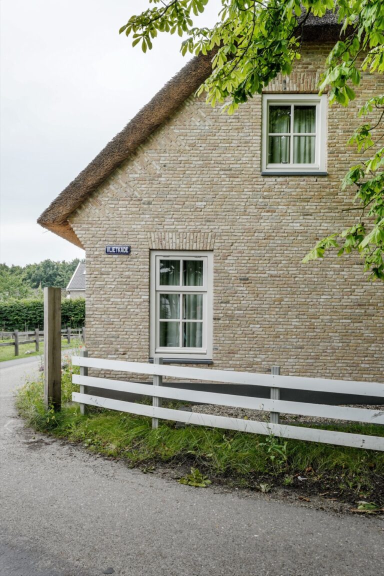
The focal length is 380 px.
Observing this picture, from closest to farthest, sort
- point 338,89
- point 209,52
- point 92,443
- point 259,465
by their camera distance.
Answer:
point 338,89 < point 259,465 < point 92,443 < point 209,52

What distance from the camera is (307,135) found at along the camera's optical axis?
6.95 metres

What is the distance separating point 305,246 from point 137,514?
5.09m

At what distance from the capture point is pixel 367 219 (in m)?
6.70

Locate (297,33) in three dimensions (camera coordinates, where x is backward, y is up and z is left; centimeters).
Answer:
(-666, 452, -188)

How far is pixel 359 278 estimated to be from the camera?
6.66m

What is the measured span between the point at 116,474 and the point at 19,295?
4302 cm

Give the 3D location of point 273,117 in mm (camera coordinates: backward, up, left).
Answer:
(-7039, 3193, -1533)

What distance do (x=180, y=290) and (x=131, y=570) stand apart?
484cm

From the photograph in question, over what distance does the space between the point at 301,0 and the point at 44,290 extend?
191 inches

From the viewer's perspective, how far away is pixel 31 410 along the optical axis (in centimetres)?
572

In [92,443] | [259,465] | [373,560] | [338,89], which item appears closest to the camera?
[373,560]

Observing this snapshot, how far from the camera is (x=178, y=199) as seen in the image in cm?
686

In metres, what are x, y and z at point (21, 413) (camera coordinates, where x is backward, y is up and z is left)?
(-6.19, -2.07, 2.82)

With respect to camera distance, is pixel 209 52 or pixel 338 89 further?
pixel 209 52

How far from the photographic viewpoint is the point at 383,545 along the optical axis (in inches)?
109

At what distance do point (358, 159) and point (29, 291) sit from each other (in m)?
44.8

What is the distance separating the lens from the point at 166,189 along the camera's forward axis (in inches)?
271

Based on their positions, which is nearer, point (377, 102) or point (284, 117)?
point (377, 102)

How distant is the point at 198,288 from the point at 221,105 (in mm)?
3339

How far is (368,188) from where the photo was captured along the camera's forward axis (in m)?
4.41

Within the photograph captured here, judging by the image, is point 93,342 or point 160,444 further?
point 93,342

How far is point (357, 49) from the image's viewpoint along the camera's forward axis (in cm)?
359
